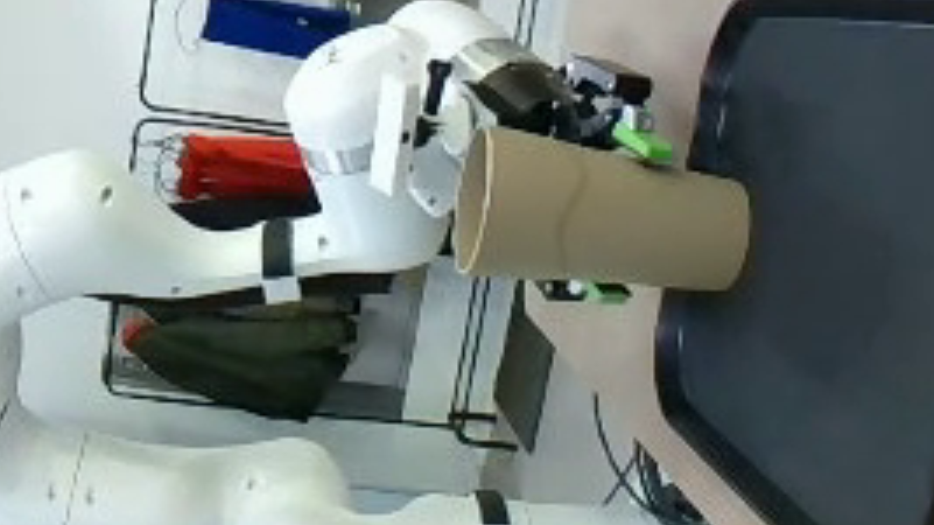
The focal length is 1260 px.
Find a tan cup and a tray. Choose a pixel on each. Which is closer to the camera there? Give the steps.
Tan cup: at (550, 208), depth ≈ 66.9 cm
Tray: at (869, 113), depth ≈ 56.7 cm
Compare the depths: 56.7 < 66.9
Closer: tray
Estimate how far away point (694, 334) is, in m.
0.76
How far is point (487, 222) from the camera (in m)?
0.67
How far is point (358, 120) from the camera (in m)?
0.85
